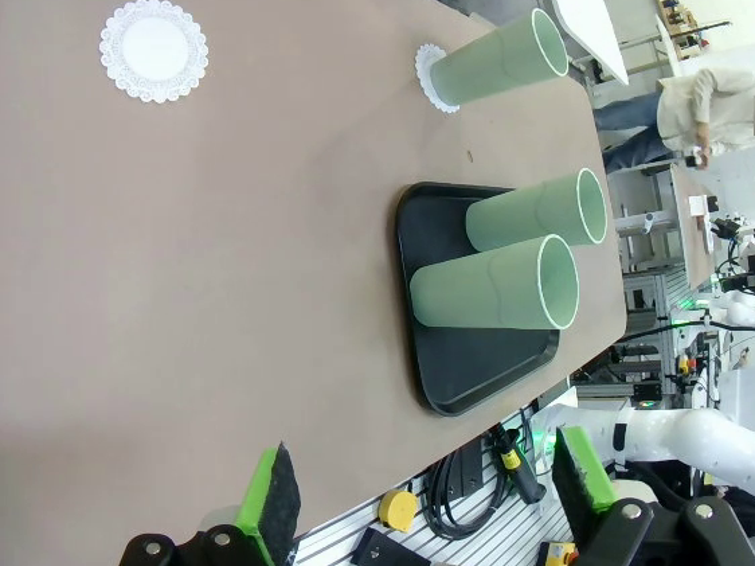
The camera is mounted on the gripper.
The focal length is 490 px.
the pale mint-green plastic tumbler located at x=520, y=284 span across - 0.071m.
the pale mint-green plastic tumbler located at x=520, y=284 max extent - 0.169m.
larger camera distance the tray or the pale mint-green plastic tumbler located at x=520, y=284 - The tray.
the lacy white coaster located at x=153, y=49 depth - 0.313m.
